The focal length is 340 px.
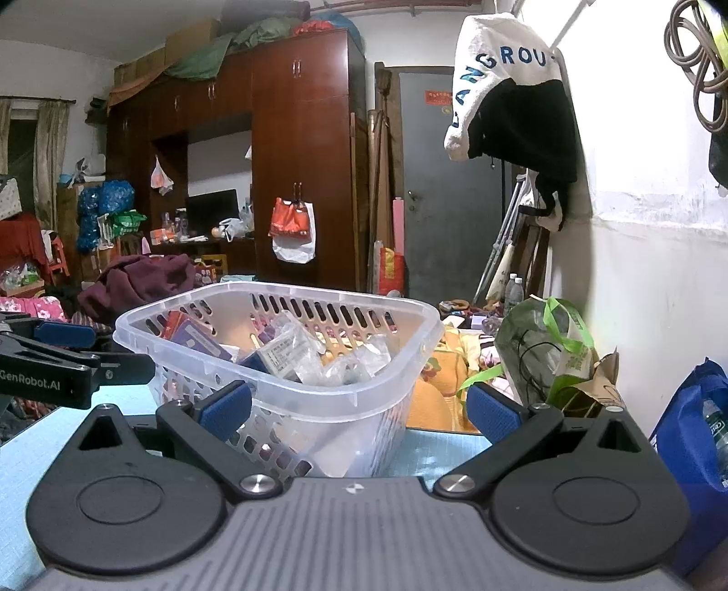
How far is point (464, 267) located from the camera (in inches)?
99.06

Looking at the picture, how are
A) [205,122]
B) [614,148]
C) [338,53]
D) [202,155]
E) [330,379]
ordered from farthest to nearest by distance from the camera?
1. [202,155]
2. [205,122]
3. [338,53]
4. [614,148]
5. [330,379]

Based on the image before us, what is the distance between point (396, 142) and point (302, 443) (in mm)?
2671

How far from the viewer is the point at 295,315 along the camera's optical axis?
0.390 meters

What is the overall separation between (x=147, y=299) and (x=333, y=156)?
172.4 cm

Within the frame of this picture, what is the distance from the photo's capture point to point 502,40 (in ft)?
2.794

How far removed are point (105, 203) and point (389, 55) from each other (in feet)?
9.290

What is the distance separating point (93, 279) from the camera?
8.044ft

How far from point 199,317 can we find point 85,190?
3361 mm

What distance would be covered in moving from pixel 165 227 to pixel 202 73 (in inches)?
57.94

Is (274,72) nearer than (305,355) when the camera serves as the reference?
No

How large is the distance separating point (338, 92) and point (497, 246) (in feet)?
4.966

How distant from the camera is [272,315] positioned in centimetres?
40.6

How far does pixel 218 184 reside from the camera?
114.09 inches

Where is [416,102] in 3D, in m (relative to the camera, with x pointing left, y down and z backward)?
(-0.408, -1.558, -2.233)

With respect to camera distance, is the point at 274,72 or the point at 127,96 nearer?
the point at 274,72

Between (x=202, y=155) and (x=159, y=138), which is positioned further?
(x=202, y=155)

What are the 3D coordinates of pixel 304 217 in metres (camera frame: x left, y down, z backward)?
(0.401, -0.613, -2.279)

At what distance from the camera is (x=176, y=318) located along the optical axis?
1.098ft

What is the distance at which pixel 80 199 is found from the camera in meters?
2.336

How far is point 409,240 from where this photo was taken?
255.5 centimetres

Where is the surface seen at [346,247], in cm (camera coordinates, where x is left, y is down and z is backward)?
(10.9, -41.1, -234.7)

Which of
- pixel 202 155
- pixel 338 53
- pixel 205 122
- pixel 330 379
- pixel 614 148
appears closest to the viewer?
pixel 330 379
